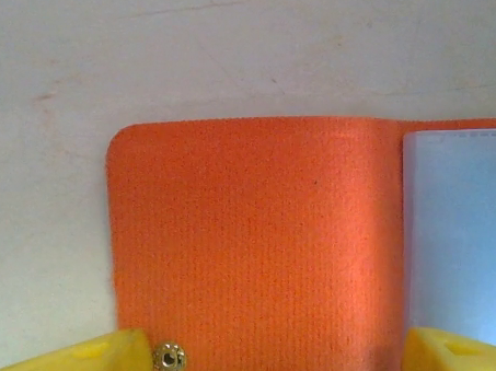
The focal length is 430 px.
Please estimate the fingertips' distance from the snap button.
Answer: 2.3 centimetres
